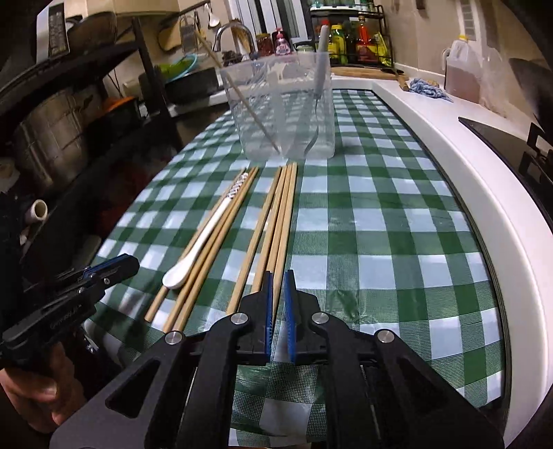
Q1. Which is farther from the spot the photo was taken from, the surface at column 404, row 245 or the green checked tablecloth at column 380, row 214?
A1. the green checked tablecloth at column 380, row 214

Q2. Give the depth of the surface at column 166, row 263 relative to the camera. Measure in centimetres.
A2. 20.5 centimetres

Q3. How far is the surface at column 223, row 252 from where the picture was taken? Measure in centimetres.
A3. 20.0 centimetres

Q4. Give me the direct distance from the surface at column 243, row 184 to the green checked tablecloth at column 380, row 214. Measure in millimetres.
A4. 173 millimetres

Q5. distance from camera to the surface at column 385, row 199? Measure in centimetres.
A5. 21.3 centimetres

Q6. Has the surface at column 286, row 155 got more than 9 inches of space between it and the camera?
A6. yes

